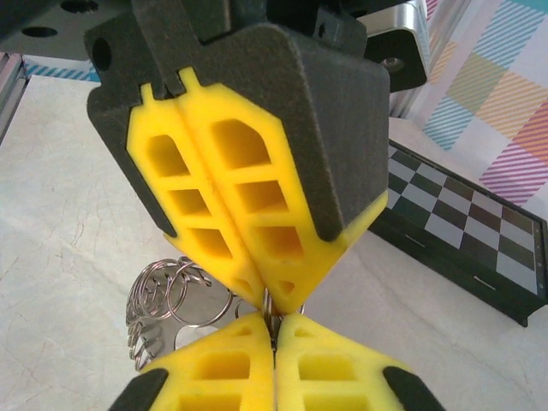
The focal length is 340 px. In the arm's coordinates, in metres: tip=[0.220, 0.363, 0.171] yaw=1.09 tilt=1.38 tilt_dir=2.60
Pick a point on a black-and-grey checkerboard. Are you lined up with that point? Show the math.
Black-and-grey checkerboard: pixel (484, 229)
Going straight down, the gripper lands at: (275, 333)
Error right in the image ≈ 0.291 m
Error up in the image ≈ 0.247 m
Image right, in the arm's axes = (cos(yaw), sin(yaw)) = (cos(1.09), sin(1.09)) = (0.462, 0.887)
Image up, in the arm's axes = (-sin(yaw), cos(yaw)) = (-0.887, 0.462)
Move = error right × image right + error up × image up = 0.291 × (0.462, 0.887) + 0.247 × (-0.887, 0.462) = (-0.085, 0.372) m
Goal = tip + move = (0.220, 0.363) + (-0.085, 0.372) = (0.135, 0.735) m
Distance to move = √((-0.085)² + 0.372²) = 0.382 m
Lined up (within 0.02 m)? 0.382 ≥ 0.02, so no
